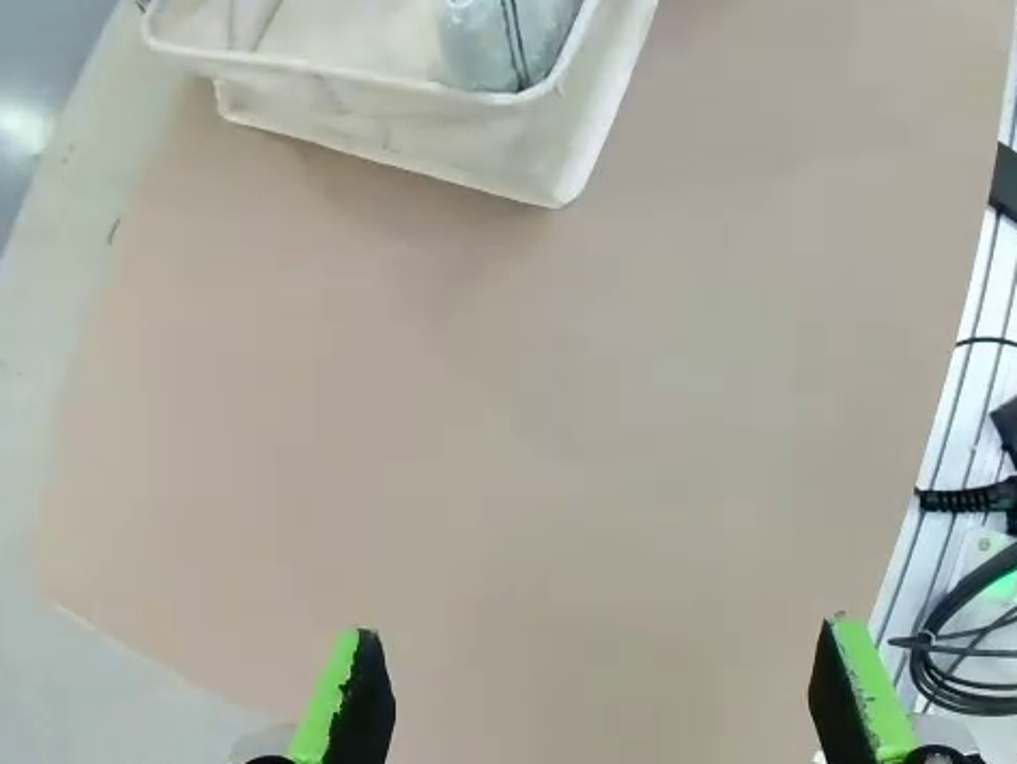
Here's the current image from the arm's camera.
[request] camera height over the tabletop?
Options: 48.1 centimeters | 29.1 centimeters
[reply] 48.1 centimeters
